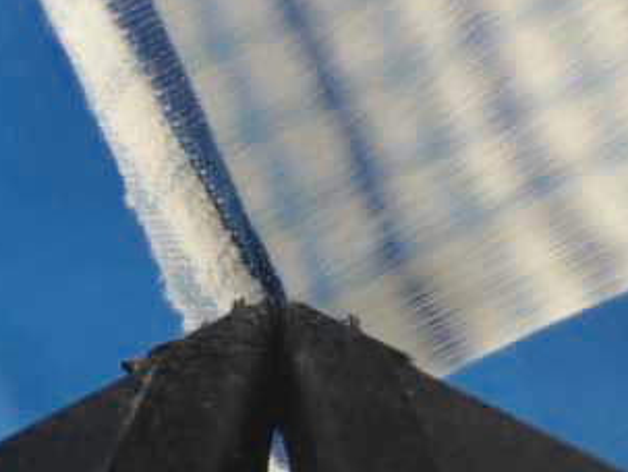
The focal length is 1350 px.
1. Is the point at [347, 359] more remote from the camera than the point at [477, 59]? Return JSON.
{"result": false}
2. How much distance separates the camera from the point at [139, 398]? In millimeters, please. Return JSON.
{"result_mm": 113}
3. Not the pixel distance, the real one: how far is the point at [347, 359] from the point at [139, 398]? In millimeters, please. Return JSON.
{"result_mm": 23}
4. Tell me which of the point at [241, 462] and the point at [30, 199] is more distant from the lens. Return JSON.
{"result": "point at [30, 199]"}
